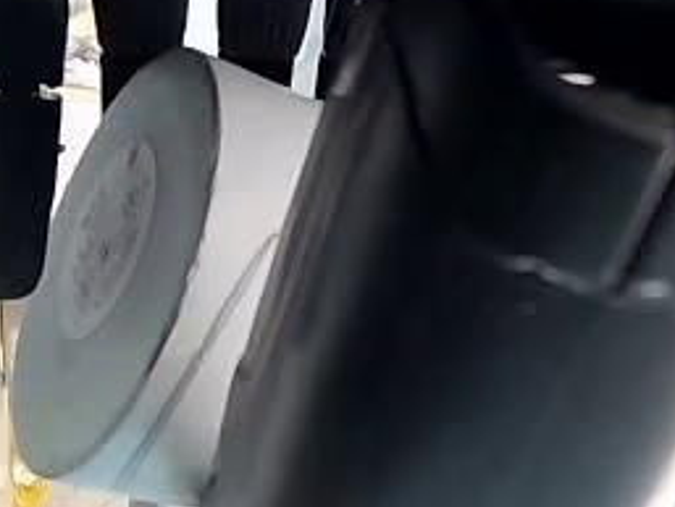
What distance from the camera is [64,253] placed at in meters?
0.123

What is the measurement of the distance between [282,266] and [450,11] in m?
0.025

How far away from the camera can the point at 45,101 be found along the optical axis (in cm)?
14.2

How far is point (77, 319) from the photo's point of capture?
110 mm

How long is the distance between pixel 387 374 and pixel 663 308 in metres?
0.018

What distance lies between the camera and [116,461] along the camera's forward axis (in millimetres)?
93

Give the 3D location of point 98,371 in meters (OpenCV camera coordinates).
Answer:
(-0.030, 0.014, 0.101)

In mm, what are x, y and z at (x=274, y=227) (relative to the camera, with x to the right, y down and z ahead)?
(-7, -3, 93)

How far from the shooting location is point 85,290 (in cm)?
11.1

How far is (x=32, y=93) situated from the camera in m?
0.140

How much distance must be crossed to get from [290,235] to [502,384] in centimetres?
2.1

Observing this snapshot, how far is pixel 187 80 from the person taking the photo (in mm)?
107

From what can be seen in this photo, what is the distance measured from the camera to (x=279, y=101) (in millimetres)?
102

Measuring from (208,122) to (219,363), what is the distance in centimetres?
2.9

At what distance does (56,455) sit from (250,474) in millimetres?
46

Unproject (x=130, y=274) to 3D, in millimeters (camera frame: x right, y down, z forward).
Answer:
(-26, 2, 101)

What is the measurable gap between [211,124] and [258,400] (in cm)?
4.1

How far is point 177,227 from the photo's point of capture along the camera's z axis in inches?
3.74
